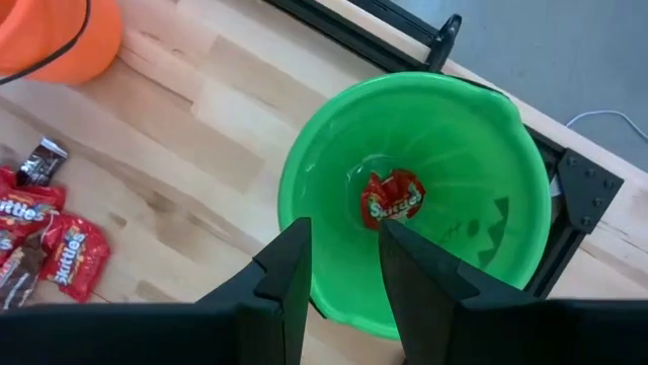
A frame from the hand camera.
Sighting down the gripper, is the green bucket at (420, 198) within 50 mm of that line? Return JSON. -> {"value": false}
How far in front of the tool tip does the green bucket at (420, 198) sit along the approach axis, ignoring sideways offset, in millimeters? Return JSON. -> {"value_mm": 182}
